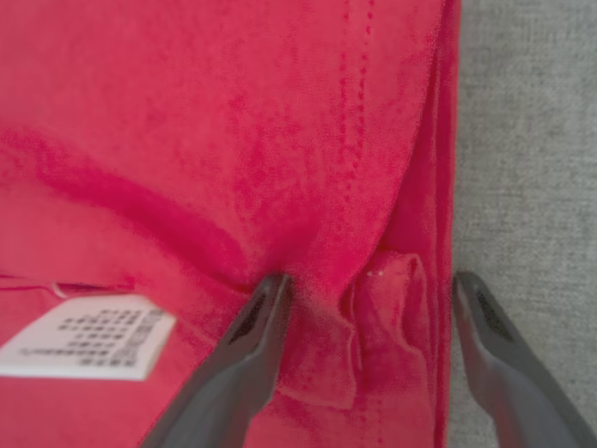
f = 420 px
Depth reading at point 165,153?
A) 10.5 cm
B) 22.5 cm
A
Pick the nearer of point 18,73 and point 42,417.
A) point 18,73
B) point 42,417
A
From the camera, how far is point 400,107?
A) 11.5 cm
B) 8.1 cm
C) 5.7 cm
B
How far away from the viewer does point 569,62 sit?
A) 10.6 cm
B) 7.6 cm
B
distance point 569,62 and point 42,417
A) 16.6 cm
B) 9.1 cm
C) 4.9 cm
A
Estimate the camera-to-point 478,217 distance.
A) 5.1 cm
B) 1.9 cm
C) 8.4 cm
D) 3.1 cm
C
